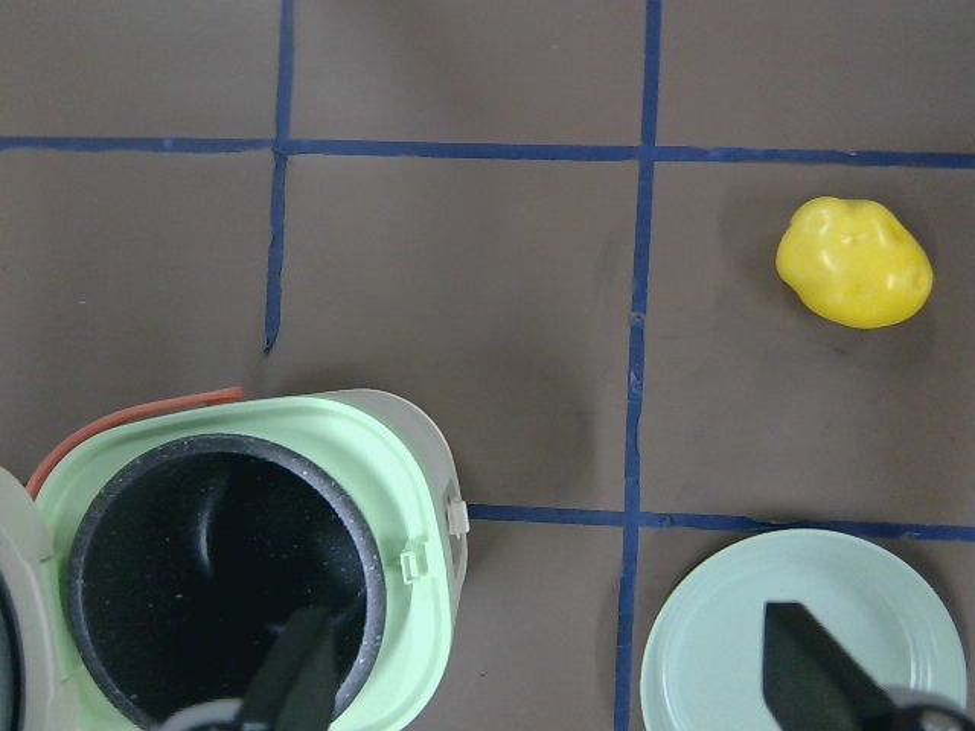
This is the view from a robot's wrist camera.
**If you want to line up with the green plate at (869,597), is it a left or a right move?**
right

**Give the depth of the green plate at (869,597) relative to the camera. Roughly is fine.**
approx. 18 in

